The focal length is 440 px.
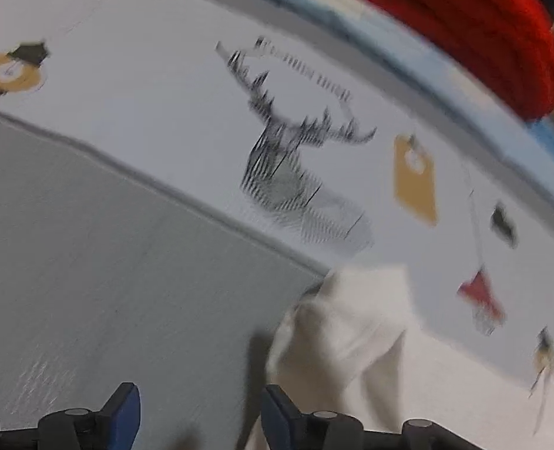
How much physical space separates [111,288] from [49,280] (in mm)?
35

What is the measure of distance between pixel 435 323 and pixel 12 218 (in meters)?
0.324

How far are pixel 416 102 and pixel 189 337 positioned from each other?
492 mm

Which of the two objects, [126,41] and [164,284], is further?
[126,41]

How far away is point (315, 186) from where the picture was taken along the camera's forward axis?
36.3 centimetres

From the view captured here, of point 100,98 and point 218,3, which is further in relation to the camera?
point 218,3

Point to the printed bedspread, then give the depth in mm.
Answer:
(126, 101), 317 mm

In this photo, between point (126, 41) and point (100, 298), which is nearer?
point (100, 298)

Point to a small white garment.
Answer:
[354, 341]

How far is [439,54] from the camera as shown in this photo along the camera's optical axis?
0.716 metres

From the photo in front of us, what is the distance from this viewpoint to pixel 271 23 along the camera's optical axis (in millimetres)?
511

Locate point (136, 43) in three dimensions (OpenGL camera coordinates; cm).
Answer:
(-12.2, 17.1, -36.6)

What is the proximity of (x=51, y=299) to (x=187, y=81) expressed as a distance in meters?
0.231

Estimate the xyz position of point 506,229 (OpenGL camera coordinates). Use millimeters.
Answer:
(303, 4, -522)

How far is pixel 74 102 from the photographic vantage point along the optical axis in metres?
0.293

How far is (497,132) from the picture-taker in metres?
0.675

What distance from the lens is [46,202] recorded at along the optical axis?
0.239 meters

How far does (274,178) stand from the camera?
0.344 meters

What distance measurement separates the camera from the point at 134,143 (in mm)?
297
